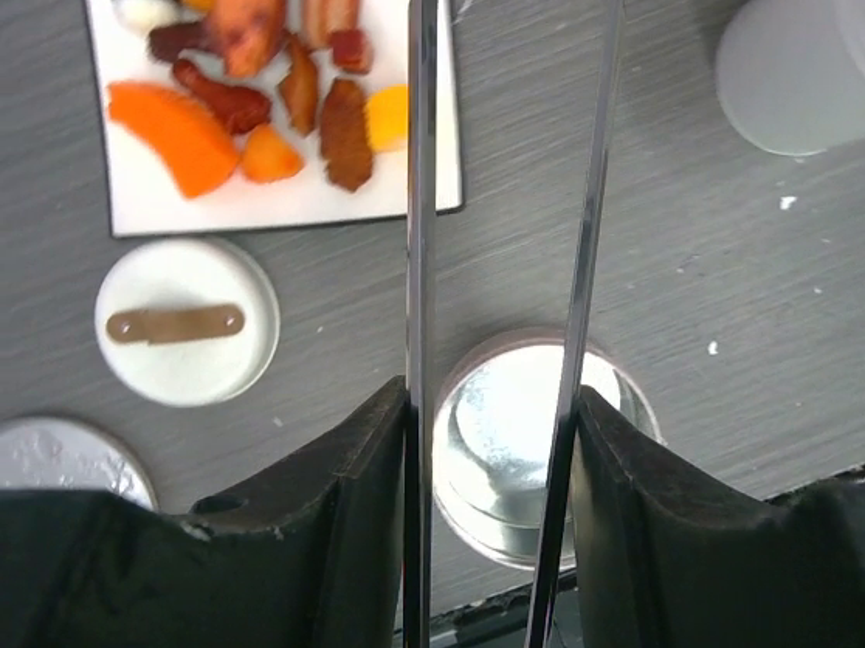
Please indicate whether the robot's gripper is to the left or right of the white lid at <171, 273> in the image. right
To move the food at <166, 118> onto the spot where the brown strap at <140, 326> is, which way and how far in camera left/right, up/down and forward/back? 3 centimetres left, 12 centimetres down, 2 centimetres forward
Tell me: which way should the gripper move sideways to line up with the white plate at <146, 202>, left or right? left
